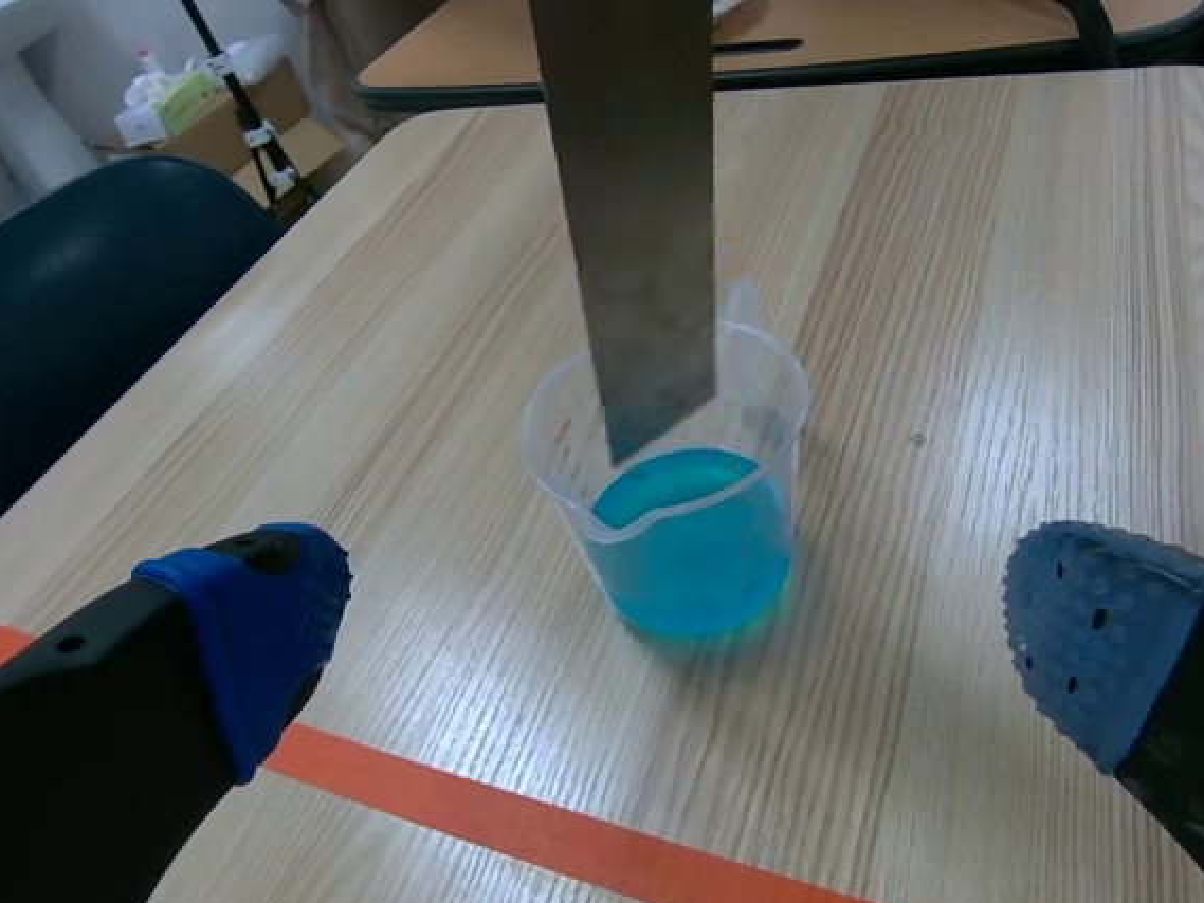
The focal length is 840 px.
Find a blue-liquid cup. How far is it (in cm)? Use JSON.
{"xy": [682, 529], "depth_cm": 25.2}
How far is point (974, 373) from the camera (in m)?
0.365
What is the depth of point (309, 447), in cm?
44.1
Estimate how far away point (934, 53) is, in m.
0.557
